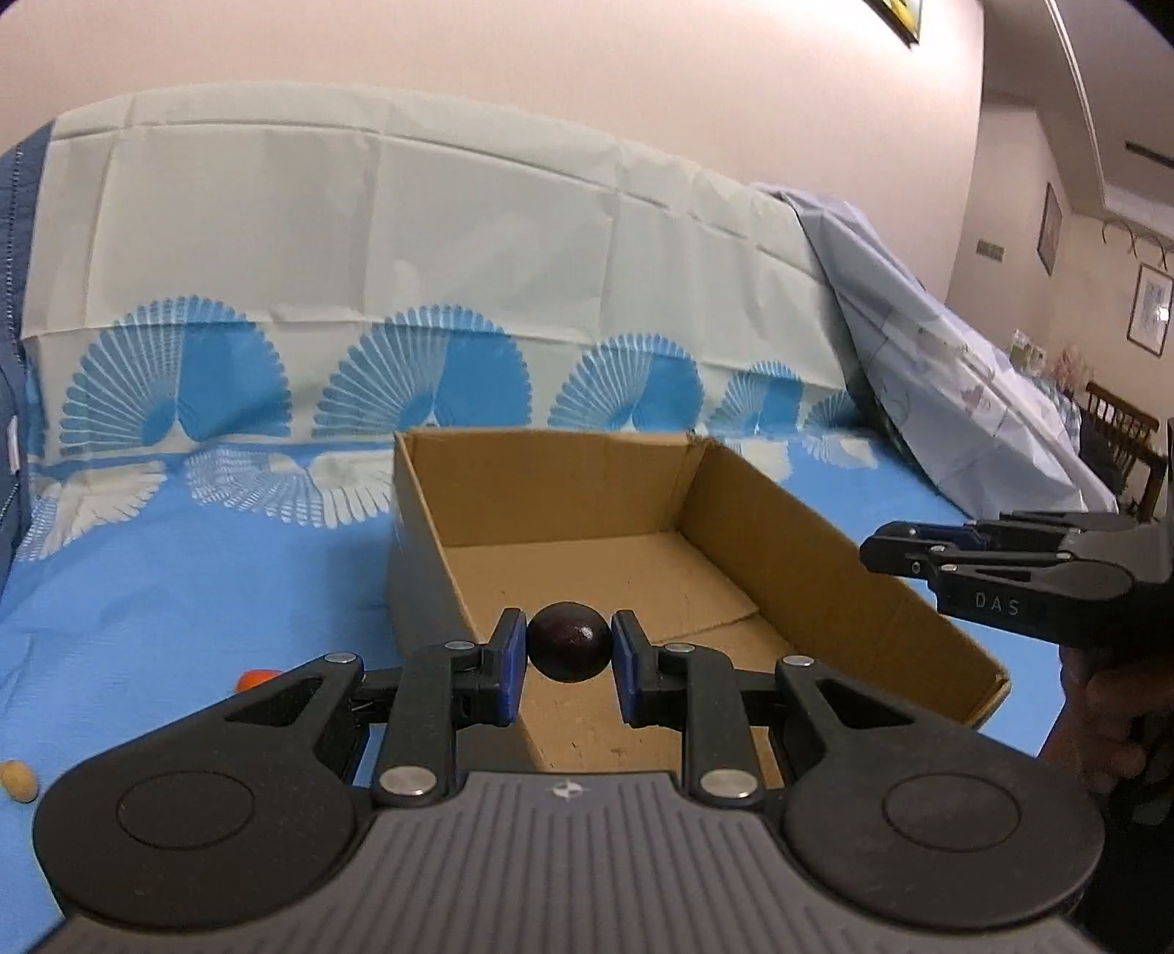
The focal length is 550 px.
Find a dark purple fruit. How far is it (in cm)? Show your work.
Position in the image: (569, 637)
Opposite edges: (569, 602), (569, 682)
Apparent size = 682 - 602 = 80 px
Actual size ~ 2.1 cm
Depth = focal length * actual size / apparent size = 550 * 2.1 / 80 = 14.4 cm
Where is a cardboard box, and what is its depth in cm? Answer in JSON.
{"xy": [666, 528], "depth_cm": 52.3}
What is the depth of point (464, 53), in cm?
58.3
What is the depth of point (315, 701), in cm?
7.5
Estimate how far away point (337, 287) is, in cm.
51.3
